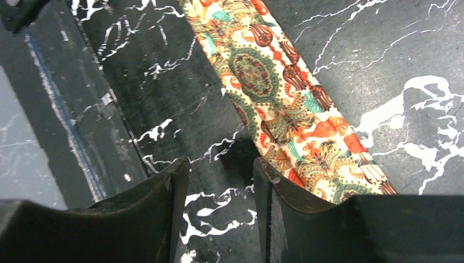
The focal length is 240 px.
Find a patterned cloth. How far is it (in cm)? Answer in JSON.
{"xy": [305, 138], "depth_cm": 14.5}
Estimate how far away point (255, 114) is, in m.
0.157
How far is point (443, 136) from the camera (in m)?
0.133
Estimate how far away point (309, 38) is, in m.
0.150
